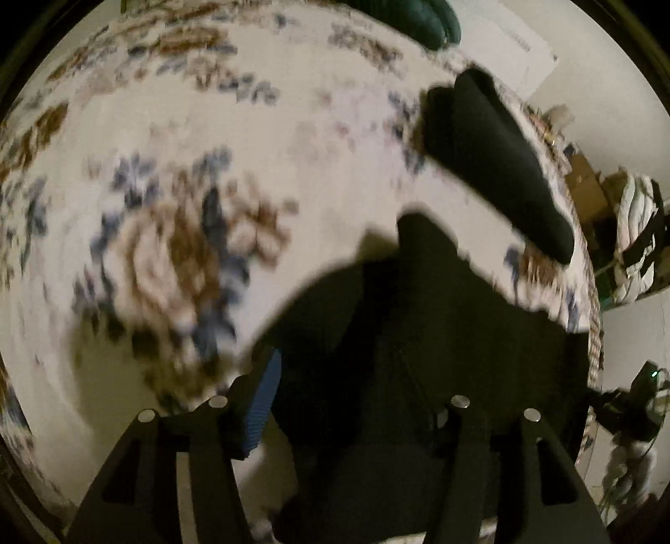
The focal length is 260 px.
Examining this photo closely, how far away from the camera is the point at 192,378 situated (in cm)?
14.8

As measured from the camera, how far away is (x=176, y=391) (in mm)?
140

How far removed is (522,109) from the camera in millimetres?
840

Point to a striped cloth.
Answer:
(636, 234)

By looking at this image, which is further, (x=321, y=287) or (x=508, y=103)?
(x=508, y=103)

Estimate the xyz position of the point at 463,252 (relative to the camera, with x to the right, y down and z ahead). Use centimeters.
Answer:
(13.8, -3.5, 26.6)

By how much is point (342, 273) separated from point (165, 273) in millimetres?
139

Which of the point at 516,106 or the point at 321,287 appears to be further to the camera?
the point at 516,106

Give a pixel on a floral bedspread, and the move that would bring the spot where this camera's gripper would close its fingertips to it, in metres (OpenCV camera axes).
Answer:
(167, 188), offset (-0.149, -0.116, 0.043)

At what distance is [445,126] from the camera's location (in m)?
0.28

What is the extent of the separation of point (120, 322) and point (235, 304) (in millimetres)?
94

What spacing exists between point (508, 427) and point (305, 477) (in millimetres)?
147

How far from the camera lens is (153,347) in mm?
142

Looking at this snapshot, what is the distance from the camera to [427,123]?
323mm

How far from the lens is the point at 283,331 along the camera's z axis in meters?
0.18

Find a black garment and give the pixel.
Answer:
(418, 334)

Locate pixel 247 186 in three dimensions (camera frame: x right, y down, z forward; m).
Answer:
(-0.080, -0.083, 0.200)

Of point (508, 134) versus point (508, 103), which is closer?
point (508, 134)

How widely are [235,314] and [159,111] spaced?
0.821 ft

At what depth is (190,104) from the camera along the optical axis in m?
0.20
